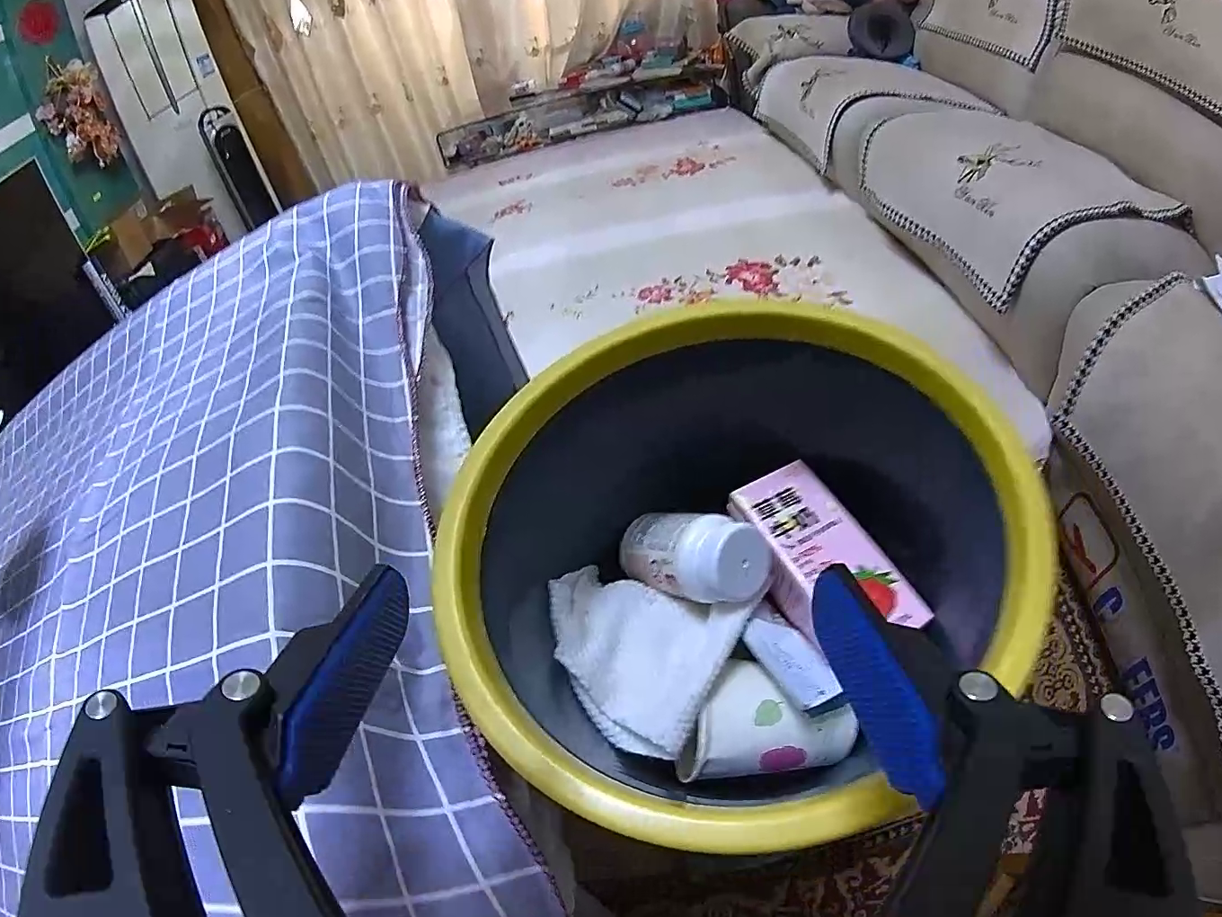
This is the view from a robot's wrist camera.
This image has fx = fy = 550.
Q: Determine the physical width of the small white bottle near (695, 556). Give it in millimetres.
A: About 45 millimetres
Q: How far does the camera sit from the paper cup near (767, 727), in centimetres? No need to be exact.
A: About 22 centimetres
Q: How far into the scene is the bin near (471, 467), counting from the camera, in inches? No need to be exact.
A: About 9 inches
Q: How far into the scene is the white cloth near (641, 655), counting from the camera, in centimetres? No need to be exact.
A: About 25 centimetres
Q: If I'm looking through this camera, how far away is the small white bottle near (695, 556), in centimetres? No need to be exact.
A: About 26 centimetres
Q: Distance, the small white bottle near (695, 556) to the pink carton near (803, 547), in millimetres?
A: About 55 millimetres
